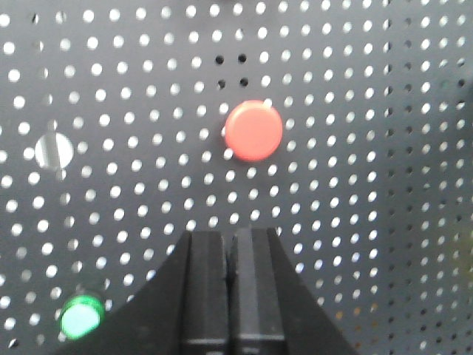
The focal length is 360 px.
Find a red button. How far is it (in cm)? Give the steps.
Pixel: (253, 131)
Opposite edges: (233, 151), (275, 108)
Size in pixels = √((275 − 233)² + (151 − 108)²) = 60 px
Real size ≈ 4.0 cm
Distance from the camera = focal length × real size / size in pixels = 360 × 4.0 / 60 = 24.0 cm
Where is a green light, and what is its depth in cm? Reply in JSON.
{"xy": [80, 316], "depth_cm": 24.5}
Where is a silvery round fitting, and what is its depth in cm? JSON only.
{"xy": [54, 151], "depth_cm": 23.5}
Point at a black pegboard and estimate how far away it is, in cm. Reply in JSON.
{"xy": [369, 186], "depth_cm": 28.6}
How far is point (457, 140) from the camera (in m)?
0.298
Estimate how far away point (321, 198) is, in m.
0.278
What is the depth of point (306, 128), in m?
0.264
